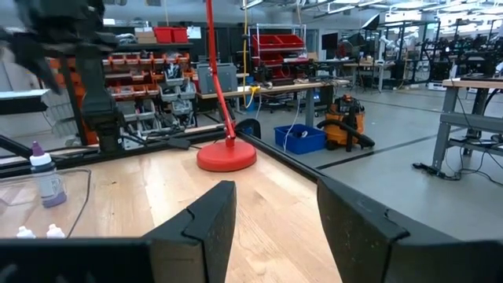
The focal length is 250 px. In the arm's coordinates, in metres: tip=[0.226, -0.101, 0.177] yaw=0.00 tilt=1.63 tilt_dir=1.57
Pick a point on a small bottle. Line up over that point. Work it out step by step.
Small bottle: at (23, 233)
Where the gripper would land: below the picture
Gap right in the picture ≈ -0.311 m
Gap up in the picture ≈ 0.172 m
Picture right, in the arm's axes = (cos(yaw), sin(yaw)) = (cos(0.00), sin(0.00)) = (1.000, 0.000)
Picture up, in the arm's axes = (-sin(yaw), cos(yaw)) = (0.000, 1.000)
Move = gap right * picture right + gap up * picture up = -0.311 * (1.000, 0.000) + 0.172 * (0.000, 1.000) = (-0.311, 0.172) m
New position = tip + move = (0.226, -0.101) + (-0.311, 0.172) = (-0.085, 0.071) m
Length of the move = sqrt((-0.311)^2 + 0.172^2) = 0.355 m
Lined up before the move (within 0.02 m)? 0.355 >= 0.02, so no
